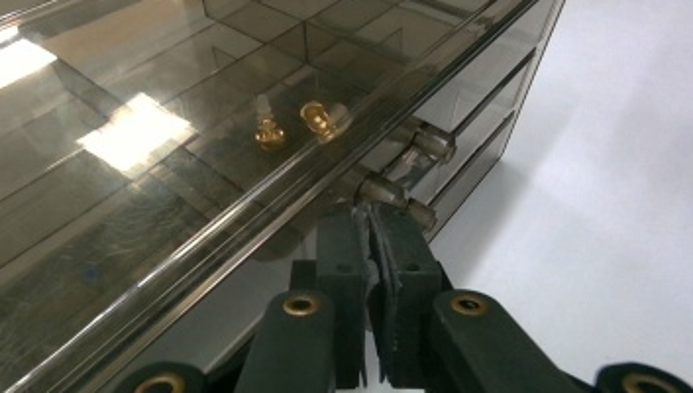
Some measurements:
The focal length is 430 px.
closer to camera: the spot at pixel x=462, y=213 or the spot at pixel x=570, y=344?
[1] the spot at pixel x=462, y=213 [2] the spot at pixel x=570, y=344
[2]
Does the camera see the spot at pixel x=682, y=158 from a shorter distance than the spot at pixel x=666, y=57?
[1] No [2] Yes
[2]
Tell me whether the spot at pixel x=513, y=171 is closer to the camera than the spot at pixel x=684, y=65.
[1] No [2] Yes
[2]
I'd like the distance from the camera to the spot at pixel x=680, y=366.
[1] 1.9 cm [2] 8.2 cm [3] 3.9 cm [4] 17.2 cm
[4]
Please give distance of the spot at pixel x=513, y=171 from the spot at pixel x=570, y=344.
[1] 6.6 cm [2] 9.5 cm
[2]
